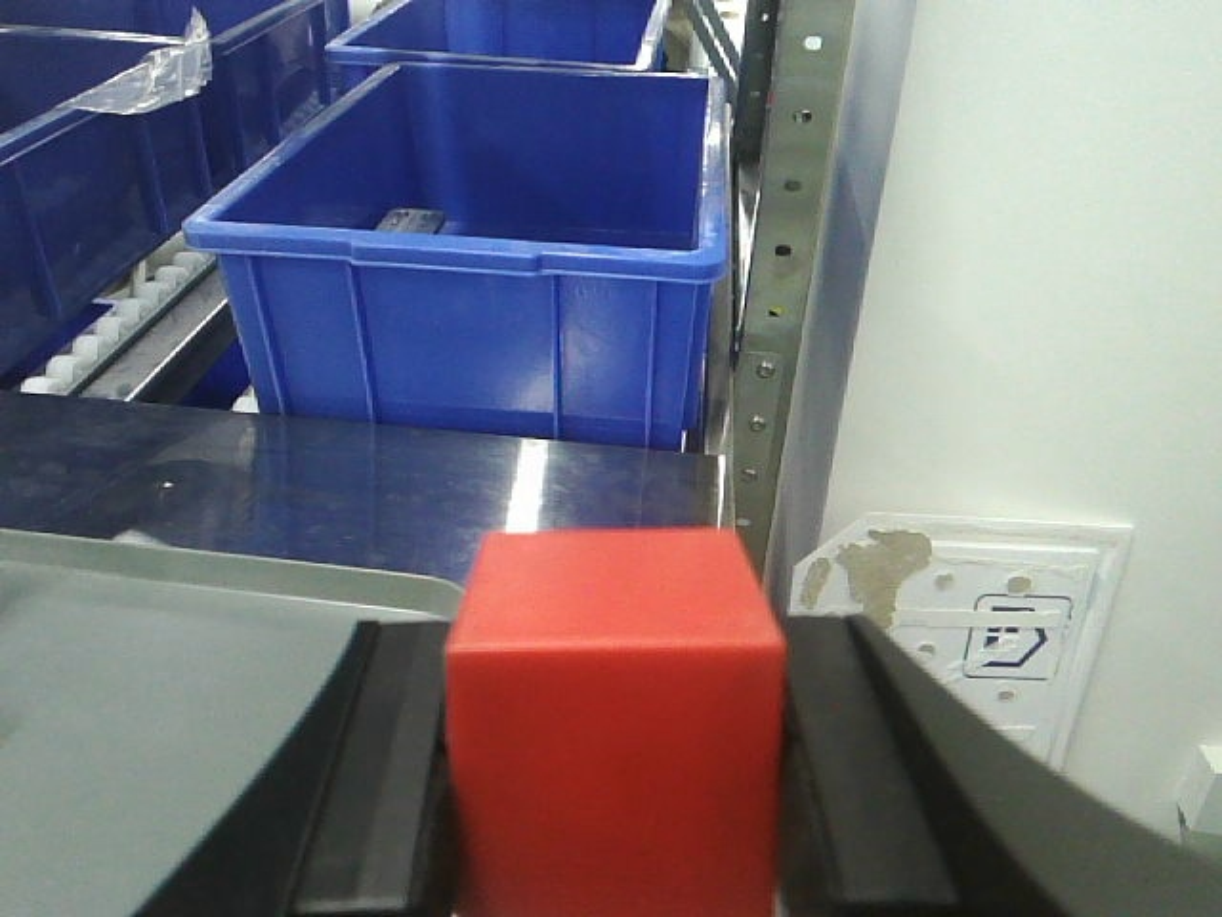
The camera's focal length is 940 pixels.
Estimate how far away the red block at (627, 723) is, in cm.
8.8
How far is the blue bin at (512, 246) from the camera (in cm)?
60.3
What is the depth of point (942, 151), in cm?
75.7
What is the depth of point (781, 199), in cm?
70.5
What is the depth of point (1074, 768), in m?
1.00
